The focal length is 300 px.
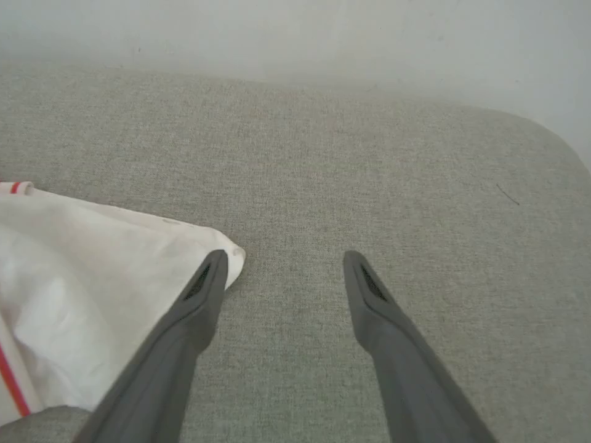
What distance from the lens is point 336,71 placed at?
352 mm

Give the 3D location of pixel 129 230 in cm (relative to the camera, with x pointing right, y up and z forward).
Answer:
(-8.3, -0.5, 14.9)

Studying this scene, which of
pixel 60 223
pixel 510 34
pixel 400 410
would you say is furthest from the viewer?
pixel 510 34

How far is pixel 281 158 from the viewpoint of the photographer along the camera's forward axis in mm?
208

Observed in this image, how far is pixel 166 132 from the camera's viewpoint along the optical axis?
0.204m

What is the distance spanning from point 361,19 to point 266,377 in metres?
0.322

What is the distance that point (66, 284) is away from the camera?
4.52 inches

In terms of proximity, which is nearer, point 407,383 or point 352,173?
point 407,383

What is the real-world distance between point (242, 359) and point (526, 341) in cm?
16.3

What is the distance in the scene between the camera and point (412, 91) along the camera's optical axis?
0.379 meters

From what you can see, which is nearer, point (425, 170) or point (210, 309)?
point (210, 309)

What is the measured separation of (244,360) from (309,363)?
0.031 metres

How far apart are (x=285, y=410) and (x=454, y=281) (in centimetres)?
12.2

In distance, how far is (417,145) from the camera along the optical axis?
24.0cm

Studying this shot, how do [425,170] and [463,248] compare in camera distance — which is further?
[425,170]

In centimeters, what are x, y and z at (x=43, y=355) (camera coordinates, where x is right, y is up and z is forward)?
(-9.9, -5.3, 11.3)

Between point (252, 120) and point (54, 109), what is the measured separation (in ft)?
0.451

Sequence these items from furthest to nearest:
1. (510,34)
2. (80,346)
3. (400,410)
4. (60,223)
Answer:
1. (510,34)
2. (60,223)
3. (80,346)
4. (400,410)

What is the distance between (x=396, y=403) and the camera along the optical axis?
0.068 meters

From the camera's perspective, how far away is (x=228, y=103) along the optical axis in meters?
0.229

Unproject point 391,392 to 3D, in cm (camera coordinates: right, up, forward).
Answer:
(2.2, -4.0, 7.1)

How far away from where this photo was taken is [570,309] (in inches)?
7.67

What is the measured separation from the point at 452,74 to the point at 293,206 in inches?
11.51
